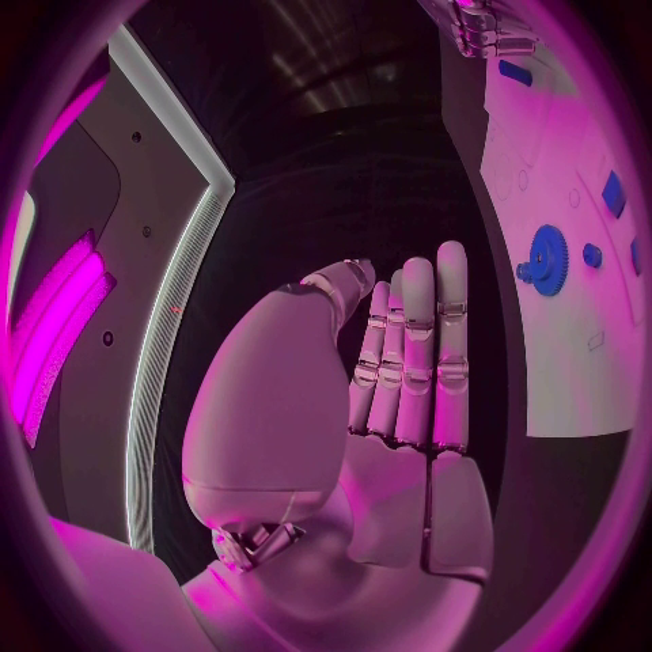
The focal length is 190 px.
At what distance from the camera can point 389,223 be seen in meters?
0.800

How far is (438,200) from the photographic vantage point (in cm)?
74.0

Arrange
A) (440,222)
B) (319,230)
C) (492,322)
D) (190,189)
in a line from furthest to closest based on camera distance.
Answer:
(190,189)
(319,230)
(440,222)
(492,322)

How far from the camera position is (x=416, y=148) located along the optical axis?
85.2 cm

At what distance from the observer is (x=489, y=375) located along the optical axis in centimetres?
46.5

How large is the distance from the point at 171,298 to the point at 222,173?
1.009m

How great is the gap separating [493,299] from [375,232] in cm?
56.8

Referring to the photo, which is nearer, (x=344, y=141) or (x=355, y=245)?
(x=355, y=245)

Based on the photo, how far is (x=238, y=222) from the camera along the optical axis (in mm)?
1243

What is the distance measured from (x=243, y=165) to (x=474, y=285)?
1.898 metres

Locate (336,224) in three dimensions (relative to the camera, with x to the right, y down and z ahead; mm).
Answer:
(38, -423, 902)

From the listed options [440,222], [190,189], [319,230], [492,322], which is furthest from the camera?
[190,189]

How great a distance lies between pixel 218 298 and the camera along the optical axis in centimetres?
110.2

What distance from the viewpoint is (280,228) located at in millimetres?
1039

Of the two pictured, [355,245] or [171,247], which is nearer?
[355,245]

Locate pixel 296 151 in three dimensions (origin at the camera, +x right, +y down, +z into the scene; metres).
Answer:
(-0.257, -1.132, 1.227)

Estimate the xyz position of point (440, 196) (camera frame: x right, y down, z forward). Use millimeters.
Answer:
(557, -524, 740)

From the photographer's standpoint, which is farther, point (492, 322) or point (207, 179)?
point (207, 179)

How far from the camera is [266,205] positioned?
3.795ft

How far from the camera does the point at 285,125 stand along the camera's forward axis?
1095 millimetres

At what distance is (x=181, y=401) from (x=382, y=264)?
1444 mm

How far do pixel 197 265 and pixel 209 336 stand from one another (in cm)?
62.0

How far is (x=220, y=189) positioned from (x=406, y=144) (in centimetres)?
159.5
